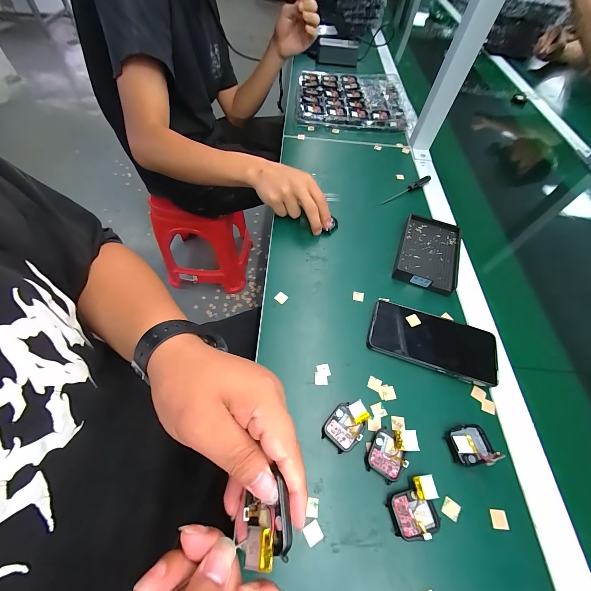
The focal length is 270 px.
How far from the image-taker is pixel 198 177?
1.619ft

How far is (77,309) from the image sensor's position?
0.26m

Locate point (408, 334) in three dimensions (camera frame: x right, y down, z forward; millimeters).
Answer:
(154, 52, 362)

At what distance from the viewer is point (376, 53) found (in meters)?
0.92

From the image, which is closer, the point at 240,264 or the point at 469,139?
the point at 240,264

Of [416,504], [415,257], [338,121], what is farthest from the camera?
[338,121]

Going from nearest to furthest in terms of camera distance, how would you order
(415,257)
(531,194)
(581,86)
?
1. (415,257)
2. (581,86)
3. (531,194)

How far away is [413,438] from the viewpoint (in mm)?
287

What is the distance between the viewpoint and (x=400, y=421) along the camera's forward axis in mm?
313

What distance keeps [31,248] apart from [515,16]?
167.9 centimetres

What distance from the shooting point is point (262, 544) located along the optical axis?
0.519ft

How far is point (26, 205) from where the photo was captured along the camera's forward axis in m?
0.22

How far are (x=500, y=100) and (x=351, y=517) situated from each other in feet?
5.44

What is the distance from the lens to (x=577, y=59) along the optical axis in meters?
1.05

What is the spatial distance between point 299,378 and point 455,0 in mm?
2266

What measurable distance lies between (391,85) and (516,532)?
0.95 m

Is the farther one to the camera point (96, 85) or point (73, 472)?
point (96, 85)

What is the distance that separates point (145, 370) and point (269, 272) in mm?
246

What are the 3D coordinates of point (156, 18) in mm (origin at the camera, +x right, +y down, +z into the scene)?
(-239, -476, 458)

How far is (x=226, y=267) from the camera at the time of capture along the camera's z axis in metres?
1.12

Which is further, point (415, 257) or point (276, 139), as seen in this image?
point (276, 139)

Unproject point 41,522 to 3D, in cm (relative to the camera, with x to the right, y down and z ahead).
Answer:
(-17.4, 15.5, 18.3)

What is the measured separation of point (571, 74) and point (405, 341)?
156.9 centimetres
